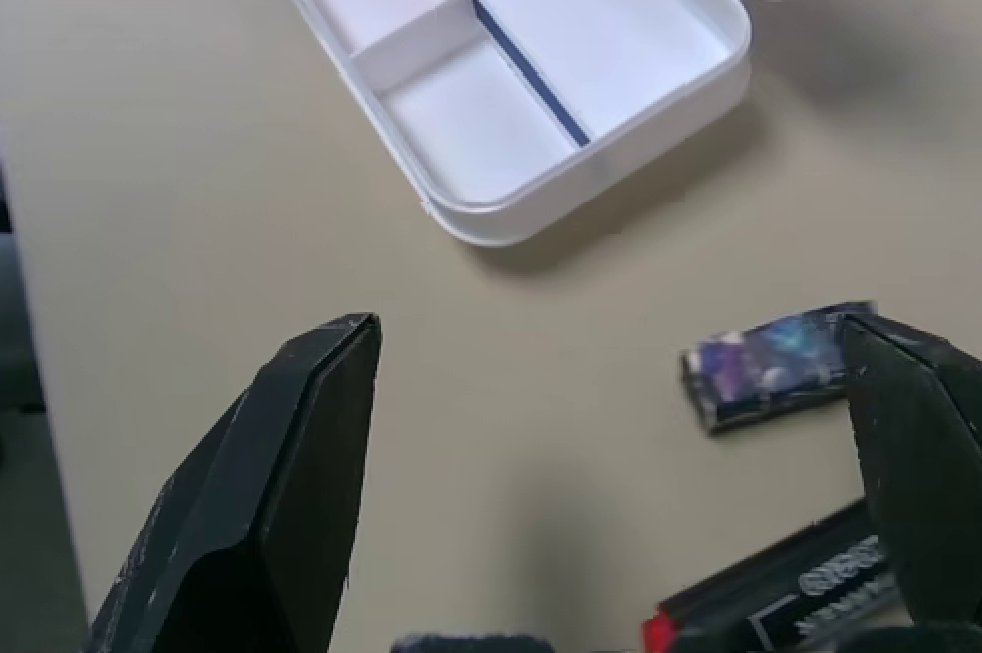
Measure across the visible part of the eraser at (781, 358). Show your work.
Physical size ~ 1.9 cm
Edge pixels: (771, 321), (797, 409)
Size in pixels = sqrt((797 - 771)**2 + (409 - 321)**2) = 92 px
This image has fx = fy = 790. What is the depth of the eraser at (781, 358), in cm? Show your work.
Distance = focal length * physical size / size in pixels = 790 * 1.9 / 92 = 16.3 cm
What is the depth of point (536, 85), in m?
0.20
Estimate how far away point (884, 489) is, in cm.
10.4
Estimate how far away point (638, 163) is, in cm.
18.5
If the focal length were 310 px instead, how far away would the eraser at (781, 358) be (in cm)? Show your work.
Distance = focal length * physical size / size in pixels = 310 * 1.9 / 92 = 6.4 cm
